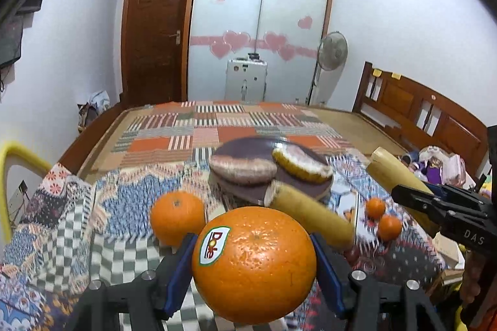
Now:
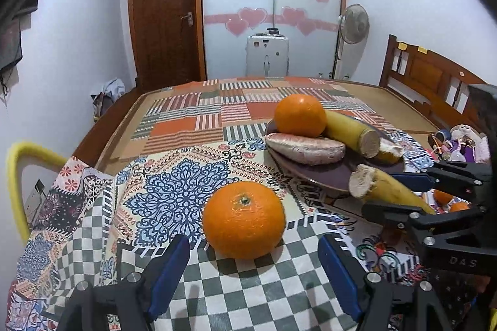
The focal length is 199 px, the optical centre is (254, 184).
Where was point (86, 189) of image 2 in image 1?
[68, 193]
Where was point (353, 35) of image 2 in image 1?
[330, 61]
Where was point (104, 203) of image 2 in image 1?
[84, 204]
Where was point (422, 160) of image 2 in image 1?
[362, 181]
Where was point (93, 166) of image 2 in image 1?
[75, 174]
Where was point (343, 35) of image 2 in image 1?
[320, 62]
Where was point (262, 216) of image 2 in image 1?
[188, 215]
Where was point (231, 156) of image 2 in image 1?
[184, 174]
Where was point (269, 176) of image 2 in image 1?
[209, 190]
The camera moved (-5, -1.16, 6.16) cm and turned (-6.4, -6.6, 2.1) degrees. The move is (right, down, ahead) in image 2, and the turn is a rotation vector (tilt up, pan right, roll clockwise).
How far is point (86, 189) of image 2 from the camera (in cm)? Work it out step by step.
Match in image 1: (68, 193)
Lens distortion: too large to triangulate
Depth ~ 34.2 cm
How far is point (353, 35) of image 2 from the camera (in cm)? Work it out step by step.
Match in image 1: (330, 61)
Lens distortion: too large to triangulate
Depth ~ 122.9 cm
